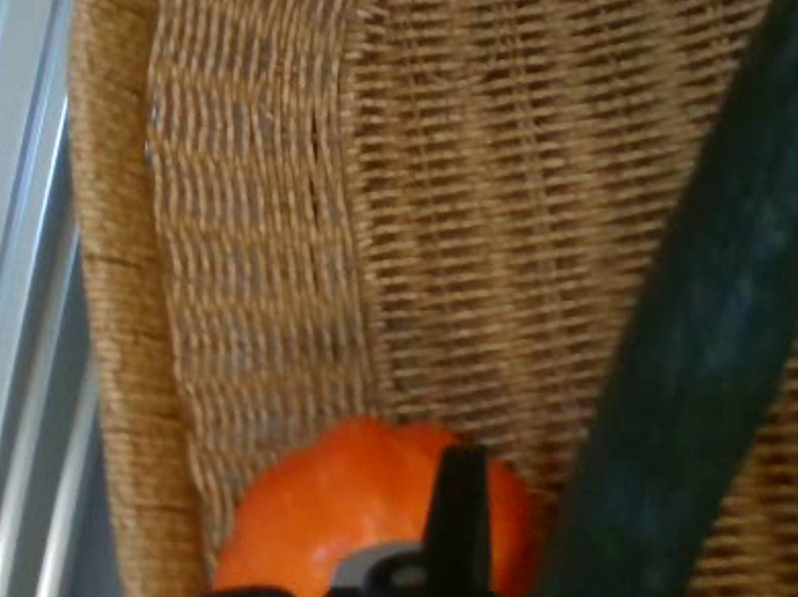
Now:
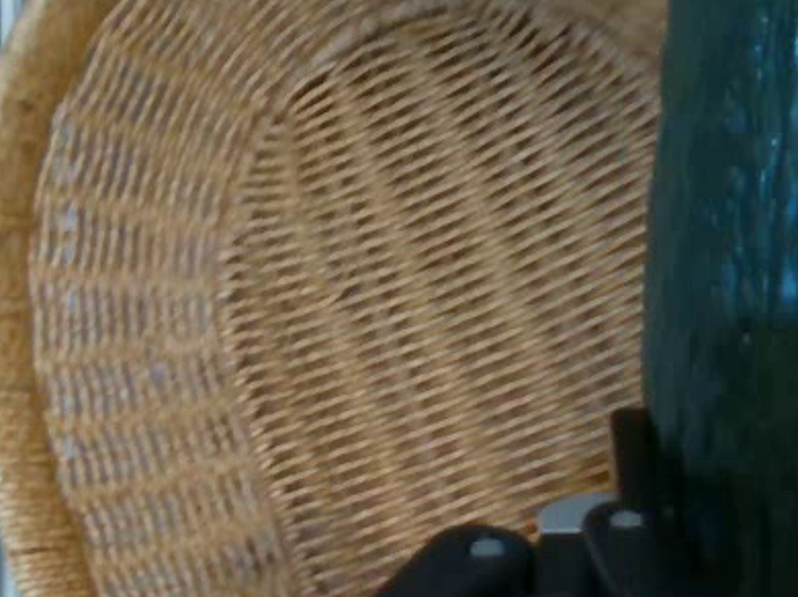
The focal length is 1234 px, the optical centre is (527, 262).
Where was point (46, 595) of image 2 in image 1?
[118, 311]
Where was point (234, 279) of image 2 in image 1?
[368, 41]
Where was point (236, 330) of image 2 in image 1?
[360, 95]
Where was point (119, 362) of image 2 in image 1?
[231, 99]
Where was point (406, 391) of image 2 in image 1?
[535, 192]
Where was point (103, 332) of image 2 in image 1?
[221, 62]
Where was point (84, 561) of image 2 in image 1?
[162, 289]
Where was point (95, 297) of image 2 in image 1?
[221, 22]
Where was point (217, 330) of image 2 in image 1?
[339, 92]
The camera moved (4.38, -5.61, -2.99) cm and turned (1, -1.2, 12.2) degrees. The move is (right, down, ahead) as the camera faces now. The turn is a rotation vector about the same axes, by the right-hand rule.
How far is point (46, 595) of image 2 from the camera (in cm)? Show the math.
Match in image 1: (118, 311)
Lens distortion: small
Corrected for the turn = (118, 311) rotated by (-1, 1.2, -12.2) degrees = (167, 414)
Shift in y = 414 - 595 = -181 px
Pixels from centre = 414 - 262 = 152 px
Depth = (focal length * move down - pixels from centre * move ahead) / shift = (1234 * (-5.61) - 152 * (-2.99)) / (-181) = (-6922.74 - (-454.48)) / (-181) = -6468.26 / (-181) = 35.7 cm
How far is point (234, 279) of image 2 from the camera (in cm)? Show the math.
Match in image 1: (368, 41)
Lens distortion: small
Corrected for the turn = (368, 41) rotated by (-1, 1.2, -12.2) degrees = (354, 99)
Shift in y = 99 - 279 = -180 px
Pixels from centre = 99 - 262 = -163 px
Depth = (focal length * move down - pixels from centre * move ahead) / shift = (1234 * (-5.61) - (-163) * (-2.99)) / (-180) = (-6922.74 - 487.37) / (-180) = -7410.11 / (-180) = 41.2 cm
